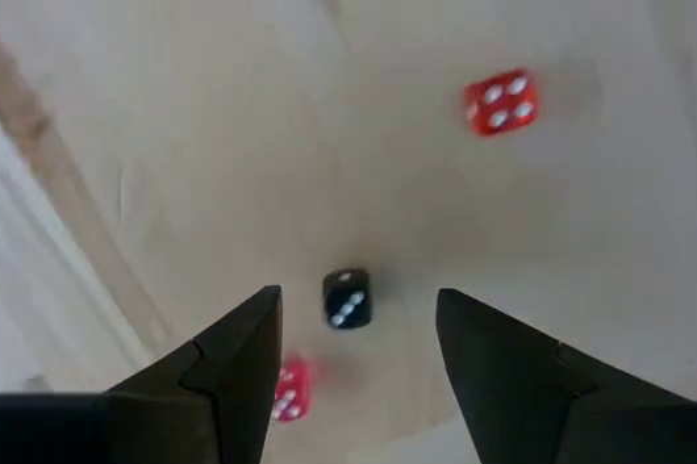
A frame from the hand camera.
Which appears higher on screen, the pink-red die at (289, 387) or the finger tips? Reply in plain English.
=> In the camera image, the finger tips appear higher than the pink-red die at (289, 387).
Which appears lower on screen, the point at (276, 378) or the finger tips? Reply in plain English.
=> In the image, the point at (276, 378) appears lower than the finger tips.
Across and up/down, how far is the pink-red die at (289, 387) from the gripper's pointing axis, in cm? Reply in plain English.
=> It's 2.0 cm to the left and 3.5 cm down.
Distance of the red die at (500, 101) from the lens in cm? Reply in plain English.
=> Depth: 10.6 cm.
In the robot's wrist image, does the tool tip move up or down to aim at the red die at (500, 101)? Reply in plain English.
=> Up, in its own frame.
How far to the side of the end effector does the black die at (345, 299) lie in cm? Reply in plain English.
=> Maybe 0.3 cm to the left.
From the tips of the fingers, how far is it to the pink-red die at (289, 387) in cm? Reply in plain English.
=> Estimated at 4.2 cm.
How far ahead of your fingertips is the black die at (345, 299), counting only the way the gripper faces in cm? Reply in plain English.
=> That'd be 1.1 cm.
